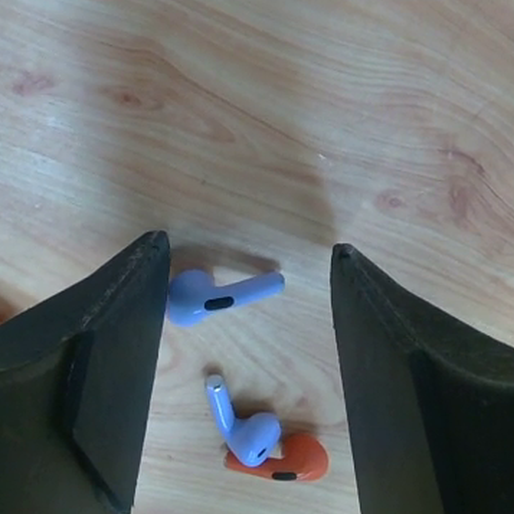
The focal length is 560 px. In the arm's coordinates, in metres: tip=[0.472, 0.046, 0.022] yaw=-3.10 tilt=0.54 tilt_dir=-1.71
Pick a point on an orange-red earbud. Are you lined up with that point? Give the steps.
Orange-red earbud: pixel (304, 462)
Going straight down, the gripper lands at: (243, 240)
Error right in the picture ≈ 0.020 m
Error up in the picture ≈ -0.075 m
Picture right, in the arm's axes = (cos(yaw), sin(yaw)) = (cos(-3.10), sin(-3.10)) = (-0.999, -0.042)
Picture up, in the arm's axes = (-sin(yaw), cos(yaw)) = (0.042, -0.999)
Move = error right * picture right + error up * picture up = 0.020 * (-0.999, -0.042) + (-0.075) * (0.042, -0.999) = (-0.023, 0.074) m
Target = tip + move = (0.472, 0.046) + (-0.023, 0.074) = (0.449, 0.120) m
Distance to move = sqrt((-0.023)^2 + 0.074^2) = 0.077 m
Lined up (within 0.02 m)? 0.077 >= 0.02, so no
